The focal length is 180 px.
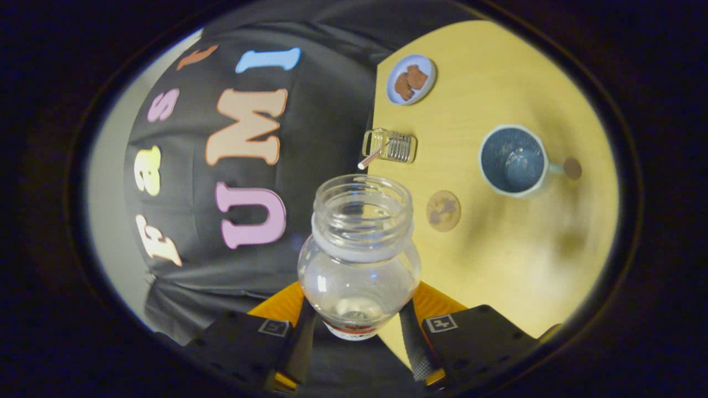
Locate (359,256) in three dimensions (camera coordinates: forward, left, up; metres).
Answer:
(0.071, 0.000, -0.023)

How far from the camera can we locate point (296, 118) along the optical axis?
1.933 ft

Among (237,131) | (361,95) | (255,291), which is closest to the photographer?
(237,131)

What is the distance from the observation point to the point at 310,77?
54.0cm

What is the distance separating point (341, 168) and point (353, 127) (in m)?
0.20

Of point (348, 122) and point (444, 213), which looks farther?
point (348, 122)

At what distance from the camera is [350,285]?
0.263 ft

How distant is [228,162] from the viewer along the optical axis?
0.55m

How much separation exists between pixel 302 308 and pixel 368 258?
0.06m

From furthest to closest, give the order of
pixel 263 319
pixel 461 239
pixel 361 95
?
pixel 361 95, pixel 461 239, pixel 263 319

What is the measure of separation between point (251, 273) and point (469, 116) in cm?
100.2

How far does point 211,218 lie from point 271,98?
0.61 m

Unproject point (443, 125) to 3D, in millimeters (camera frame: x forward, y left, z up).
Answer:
(301, -170, 187)

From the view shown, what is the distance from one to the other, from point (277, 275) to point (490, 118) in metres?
0.97

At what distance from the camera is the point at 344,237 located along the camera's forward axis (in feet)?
0.23

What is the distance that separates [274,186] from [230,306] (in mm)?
736

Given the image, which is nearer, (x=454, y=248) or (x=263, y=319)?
(x=263, y=319)

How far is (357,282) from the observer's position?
8.0 centimetres

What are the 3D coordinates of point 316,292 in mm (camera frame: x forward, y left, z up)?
(84, 23, -52)

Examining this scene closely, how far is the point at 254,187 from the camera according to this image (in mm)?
612

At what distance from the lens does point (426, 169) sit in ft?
1.19

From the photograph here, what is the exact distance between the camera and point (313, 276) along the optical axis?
85 millimetres

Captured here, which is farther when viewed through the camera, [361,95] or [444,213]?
[361,95]
